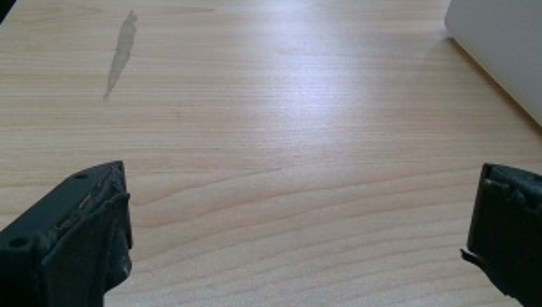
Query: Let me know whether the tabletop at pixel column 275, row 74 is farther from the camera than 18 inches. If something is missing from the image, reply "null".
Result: nope
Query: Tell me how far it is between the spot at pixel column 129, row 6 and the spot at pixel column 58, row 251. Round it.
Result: 9 inches
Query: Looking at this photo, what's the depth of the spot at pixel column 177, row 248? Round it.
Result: 5 inches
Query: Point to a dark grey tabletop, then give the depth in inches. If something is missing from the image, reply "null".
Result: null
